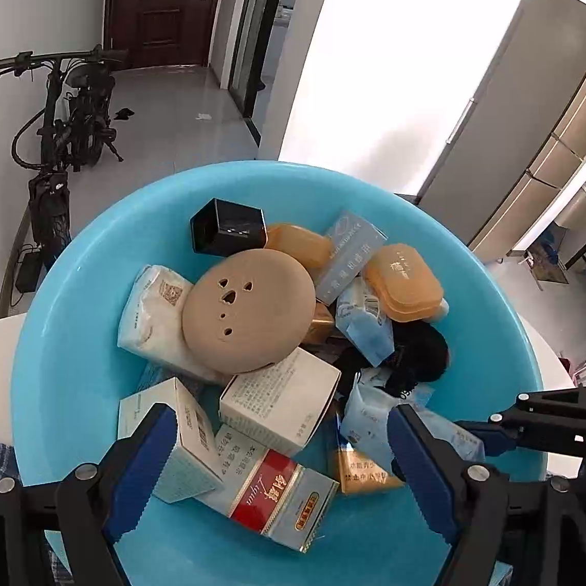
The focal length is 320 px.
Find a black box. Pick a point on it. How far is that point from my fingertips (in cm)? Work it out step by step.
Where the fingertips would meet: pixel (281, 404), depth ≈ 13.1 cm
Black box: pixel (229, 227), depth ≈ 18.4 cm
Ahead = object depth - fingertip depth = 18.4 - 13.1 = 5.3 cm
Right of the fingertips ≈ -3.2 cm
Down from the fingertips ≈ -9.2 cm
Distance = √(ahead² + right² + down²) = √(5.3² + (-3.2)² + (-9.2)²) = 11.1 cm
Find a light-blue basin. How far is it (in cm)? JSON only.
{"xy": [77, 335], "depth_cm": 13.5}
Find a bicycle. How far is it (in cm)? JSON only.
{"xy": [67, 129], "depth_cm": 82.6}
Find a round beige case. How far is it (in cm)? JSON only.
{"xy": [249, 312], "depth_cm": 17.4}
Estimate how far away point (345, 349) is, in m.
0.214
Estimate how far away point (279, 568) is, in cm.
14.8
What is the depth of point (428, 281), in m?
0.196
